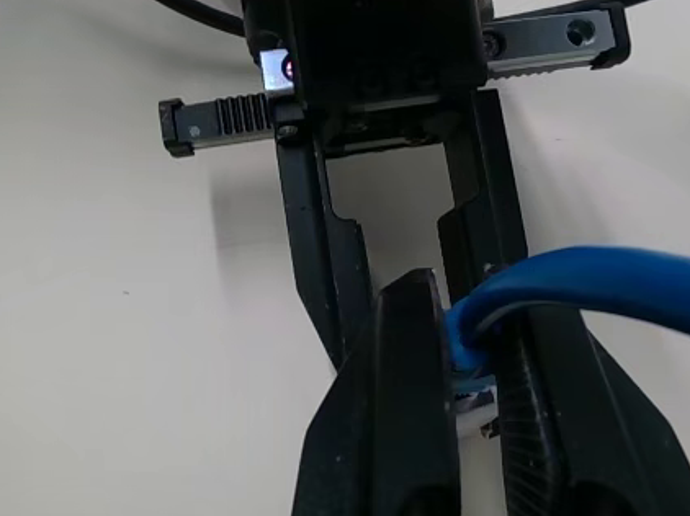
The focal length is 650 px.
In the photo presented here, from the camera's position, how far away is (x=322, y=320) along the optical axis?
0.434 feet

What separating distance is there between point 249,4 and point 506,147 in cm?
6.1

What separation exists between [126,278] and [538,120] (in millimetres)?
132

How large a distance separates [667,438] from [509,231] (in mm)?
75

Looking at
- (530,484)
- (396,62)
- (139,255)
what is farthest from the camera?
(139,255)

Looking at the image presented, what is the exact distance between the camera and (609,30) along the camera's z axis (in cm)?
13.3

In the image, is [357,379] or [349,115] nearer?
[357,379]

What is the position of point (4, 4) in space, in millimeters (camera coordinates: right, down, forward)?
(-113, -84, 219)

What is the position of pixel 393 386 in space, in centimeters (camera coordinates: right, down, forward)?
(0.5, 1.4, 6.9)

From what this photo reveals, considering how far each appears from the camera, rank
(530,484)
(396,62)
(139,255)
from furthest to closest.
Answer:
1. (139,255)
2. (396,62)
3. (530,484)

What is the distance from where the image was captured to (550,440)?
63 mm

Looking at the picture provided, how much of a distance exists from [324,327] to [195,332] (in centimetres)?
4.8

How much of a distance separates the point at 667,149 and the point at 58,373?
0.187m

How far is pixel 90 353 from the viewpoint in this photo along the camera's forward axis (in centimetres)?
16.4

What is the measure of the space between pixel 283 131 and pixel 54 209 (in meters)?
0.085

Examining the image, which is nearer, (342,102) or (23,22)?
(342,102)

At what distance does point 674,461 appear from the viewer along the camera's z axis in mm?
62

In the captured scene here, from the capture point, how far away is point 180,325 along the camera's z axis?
0.168 metres

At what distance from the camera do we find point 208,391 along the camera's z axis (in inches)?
6.30

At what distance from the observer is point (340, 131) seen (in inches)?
5.53

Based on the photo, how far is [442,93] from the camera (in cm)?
12.4

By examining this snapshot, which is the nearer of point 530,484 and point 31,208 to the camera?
point 530,484

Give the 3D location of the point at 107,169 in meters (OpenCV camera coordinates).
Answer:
(-0.067, -0.025, 0.189)
